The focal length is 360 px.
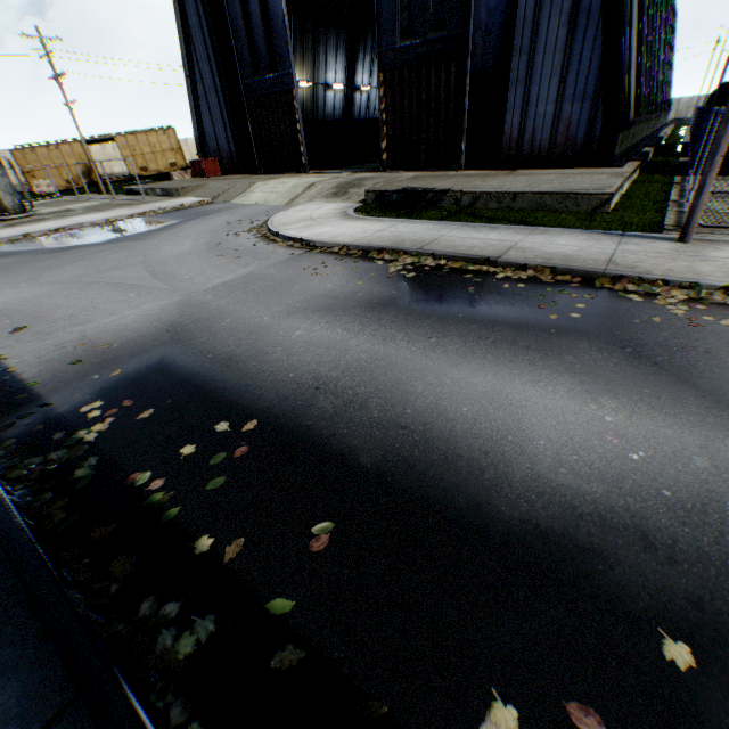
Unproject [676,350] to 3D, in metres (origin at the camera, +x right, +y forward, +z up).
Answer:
(3.78, 4.42, 0.17)

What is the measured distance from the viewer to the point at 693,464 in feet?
9.82

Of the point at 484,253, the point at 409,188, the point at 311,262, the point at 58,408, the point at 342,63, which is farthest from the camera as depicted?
the point at 342,63

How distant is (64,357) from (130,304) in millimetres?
2028

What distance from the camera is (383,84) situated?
17.8m

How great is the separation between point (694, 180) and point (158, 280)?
14203 millimetres

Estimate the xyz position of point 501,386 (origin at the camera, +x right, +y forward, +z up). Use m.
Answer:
(1.53, 4.06, -0.25)

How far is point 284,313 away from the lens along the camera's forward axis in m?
6.25

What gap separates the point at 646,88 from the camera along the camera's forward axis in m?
19.4

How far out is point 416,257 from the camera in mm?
8227

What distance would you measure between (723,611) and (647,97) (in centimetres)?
2836

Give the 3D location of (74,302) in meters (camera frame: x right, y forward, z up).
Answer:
(-6.02, 7.57, 1.29)

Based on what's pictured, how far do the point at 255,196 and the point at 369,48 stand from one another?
29.9m

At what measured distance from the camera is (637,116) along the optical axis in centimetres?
1708

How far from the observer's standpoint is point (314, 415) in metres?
3.88

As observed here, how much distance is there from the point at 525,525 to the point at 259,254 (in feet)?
29.9

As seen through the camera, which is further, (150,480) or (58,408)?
(58,408)

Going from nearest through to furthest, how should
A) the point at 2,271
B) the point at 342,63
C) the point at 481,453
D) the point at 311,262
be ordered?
1. the point at 481,453
2. the point at 311,262
3. the point at 2,271
4. the point at 342,63

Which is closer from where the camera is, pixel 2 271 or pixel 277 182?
pixel 2 271

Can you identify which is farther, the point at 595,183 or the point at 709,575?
the point at 595,183

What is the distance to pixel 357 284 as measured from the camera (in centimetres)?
723

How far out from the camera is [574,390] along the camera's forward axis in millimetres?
3918

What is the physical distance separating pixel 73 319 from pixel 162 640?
21.9 feet
